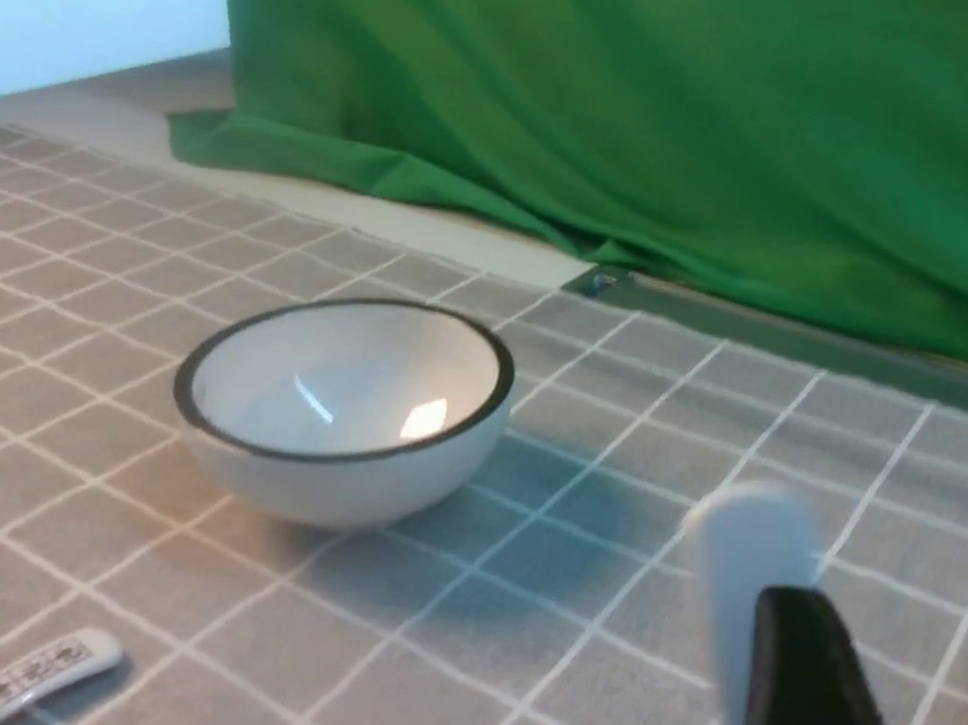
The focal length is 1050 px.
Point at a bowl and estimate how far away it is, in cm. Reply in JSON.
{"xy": [342, 396], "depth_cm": 39.3}
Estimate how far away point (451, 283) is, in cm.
54.5
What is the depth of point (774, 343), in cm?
49.7
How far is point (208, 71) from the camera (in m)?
0.892
